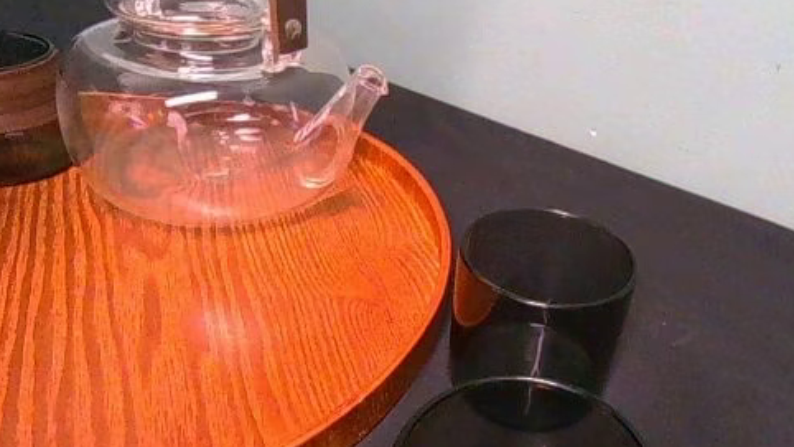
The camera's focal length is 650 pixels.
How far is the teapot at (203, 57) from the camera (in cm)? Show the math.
Real size ~ 12.6 cm
Endpoints: (65, 57), (341, 57)
Size in the image = 341 - 65 = 276 px
Distance from the camera = focal length * real size / size in the image = 650 * 12.6 / 276 = 29.7 cm
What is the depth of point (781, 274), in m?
0.354
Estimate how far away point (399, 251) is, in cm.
32.5
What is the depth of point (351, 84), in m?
0.284
